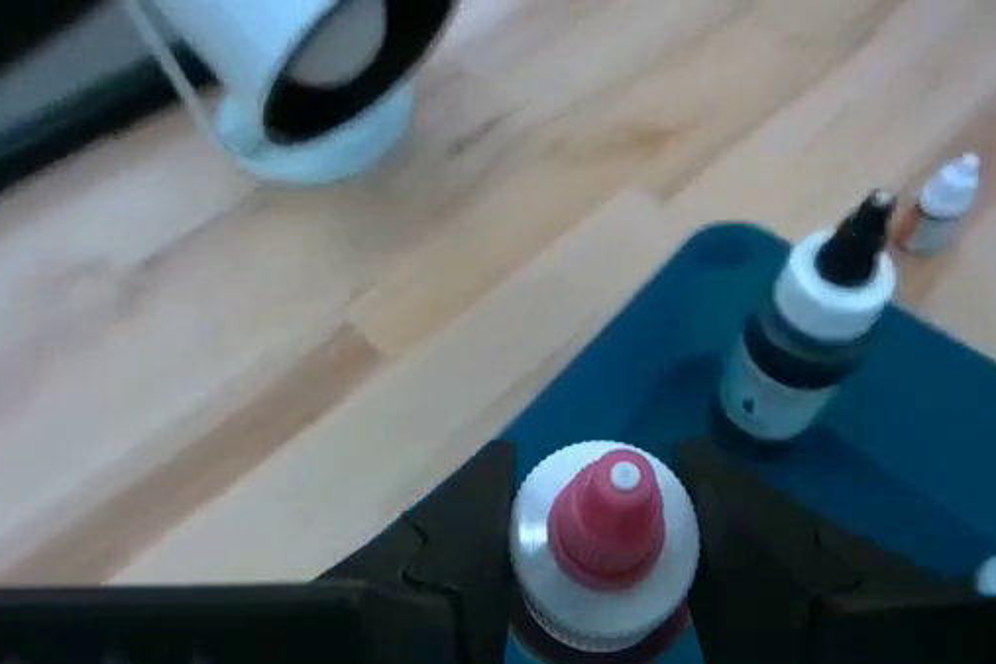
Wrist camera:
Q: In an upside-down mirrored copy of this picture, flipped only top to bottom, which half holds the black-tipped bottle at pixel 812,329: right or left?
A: right
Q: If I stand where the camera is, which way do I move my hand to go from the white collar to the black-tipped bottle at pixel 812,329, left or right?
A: right
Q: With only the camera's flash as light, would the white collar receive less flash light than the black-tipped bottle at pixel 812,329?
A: no
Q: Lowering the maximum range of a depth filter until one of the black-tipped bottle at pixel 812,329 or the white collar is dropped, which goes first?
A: the black-tipped bottle
